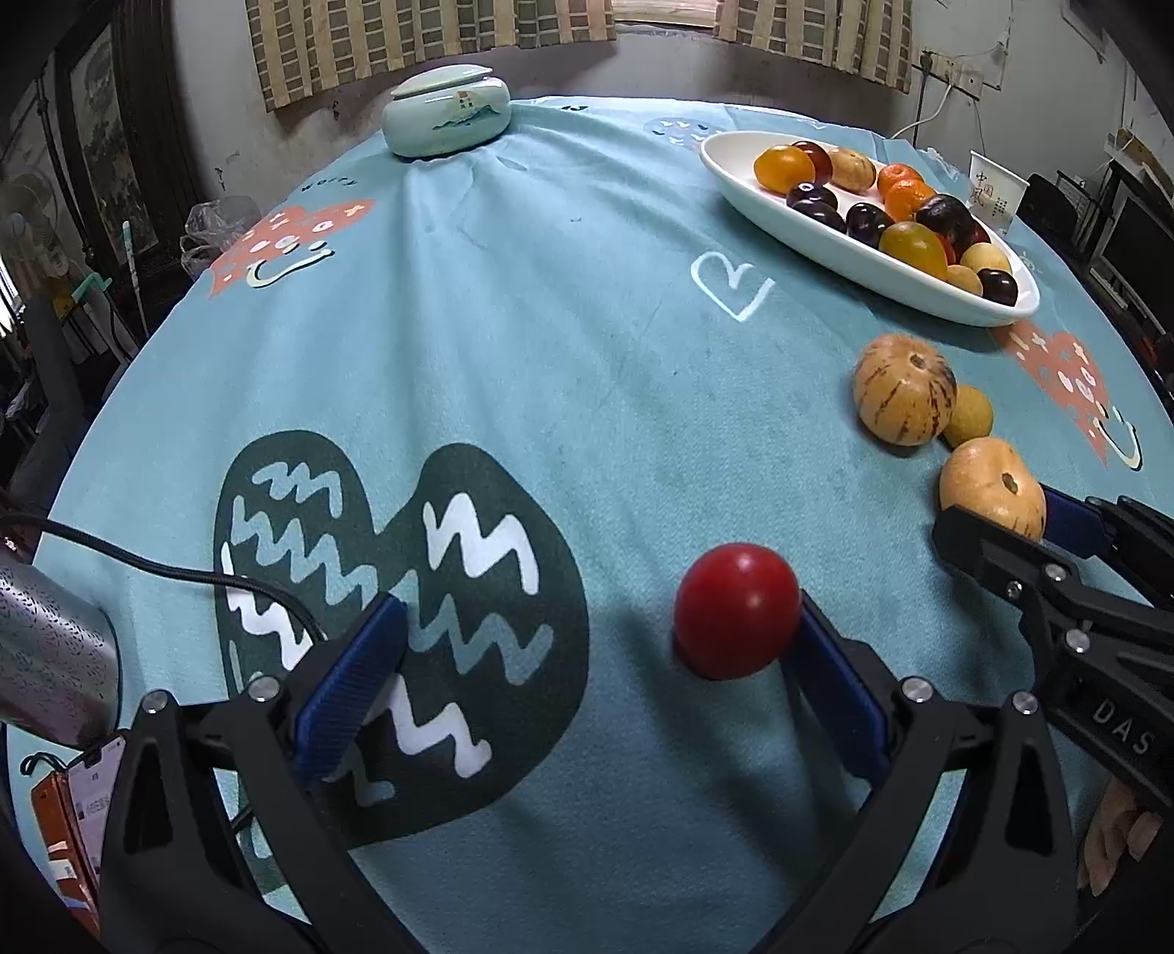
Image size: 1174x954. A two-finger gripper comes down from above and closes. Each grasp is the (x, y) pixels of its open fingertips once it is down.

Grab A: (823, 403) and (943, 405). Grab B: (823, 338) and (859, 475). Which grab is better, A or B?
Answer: A

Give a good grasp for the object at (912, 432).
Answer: [[856, 355], [894, 465]]

